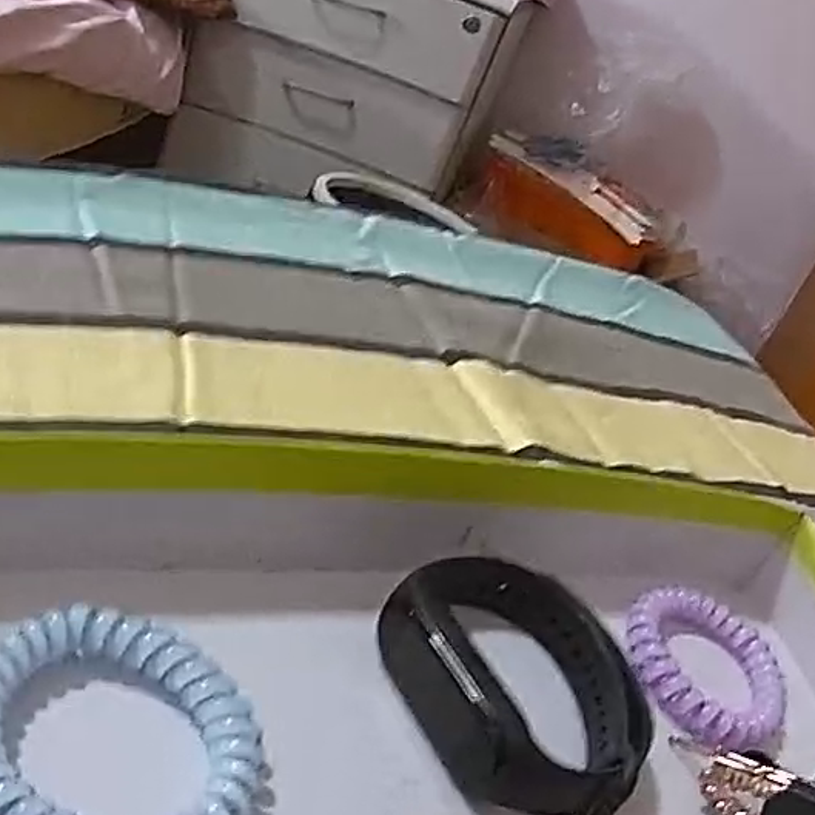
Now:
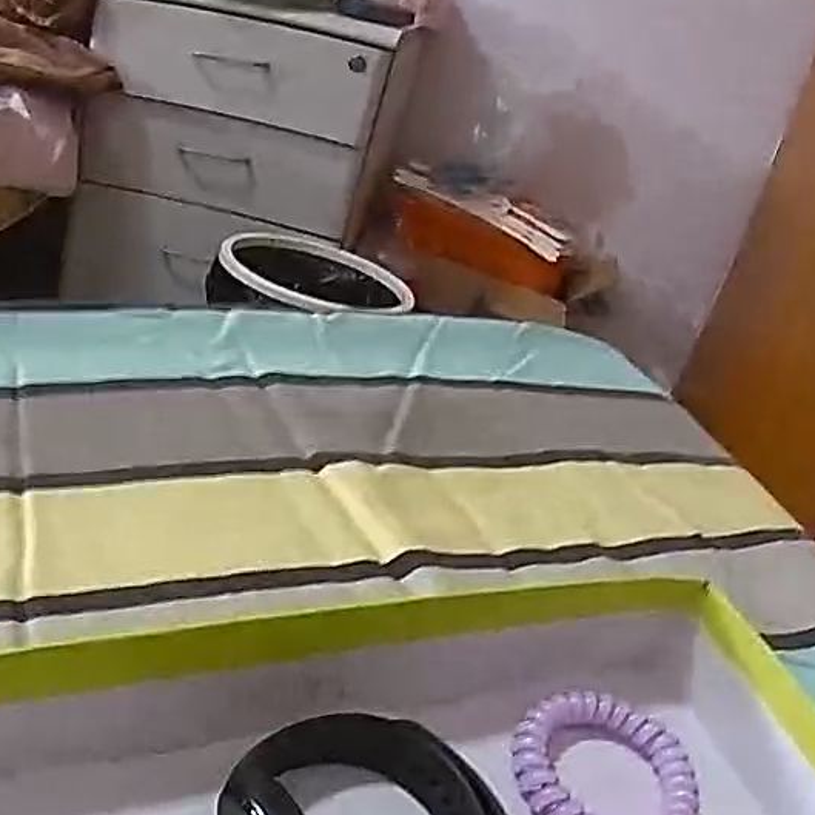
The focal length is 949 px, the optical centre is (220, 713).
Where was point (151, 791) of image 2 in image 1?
[314, 600]
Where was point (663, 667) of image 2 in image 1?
[755, 589]
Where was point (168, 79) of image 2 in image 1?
[283, 14]
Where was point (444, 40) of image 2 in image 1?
[554, 16]
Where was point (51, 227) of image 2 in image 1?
[147, 142]
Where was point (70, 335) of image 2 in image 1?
[220, 210]
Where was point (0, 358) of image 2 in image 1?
[155, 219]
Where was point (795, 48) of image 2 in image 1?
out of view
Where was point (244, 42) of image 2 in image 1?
out of view
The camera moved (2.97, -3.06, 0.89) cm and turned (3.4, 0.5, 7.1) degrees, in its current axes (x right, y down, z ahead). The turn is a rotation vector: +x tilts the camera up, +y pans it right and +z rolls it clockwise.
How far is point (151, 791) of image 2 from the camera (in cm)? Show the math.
Same point in image 1: (314, 600)
Lens distortion: small
Without the rotation = (314, 600) rotated by (-3.4, -0.5, -7.1) degrees = (294, 647)
Disparity in y = 647 - 791 = -144 px
Pixels from centre = 647 - 713 = -66 px
Depth = (focal length * move down - pixels from centre * move ahead) / disparity = (949 * (-3.06) - (-66) * 0.89) / (-144) = (-2903.94 - (-58.74)) / (-144) = -2845.2 / (-144) = 19.8 cm
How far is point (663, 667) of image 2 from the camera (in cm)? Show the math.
Same point in image 1: (755, 589)
Lens distortion: too large to triangulate
Depth by eye ≈ 25.1 cm
